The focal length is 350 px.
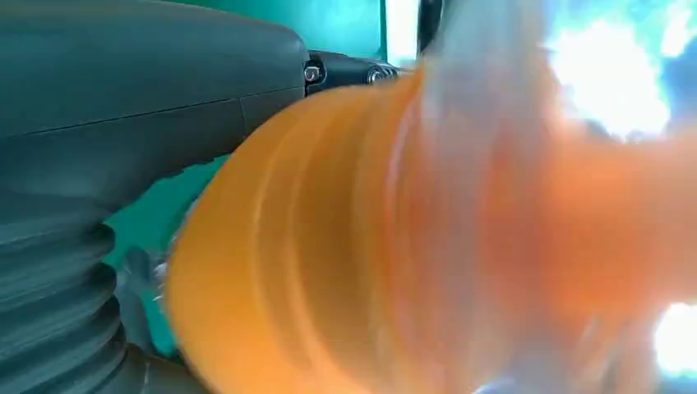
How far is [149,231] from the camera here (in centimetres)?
36.9

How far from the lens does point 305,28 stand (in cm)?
50.6

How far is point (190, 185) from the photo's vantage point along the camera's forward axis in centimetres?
40.4
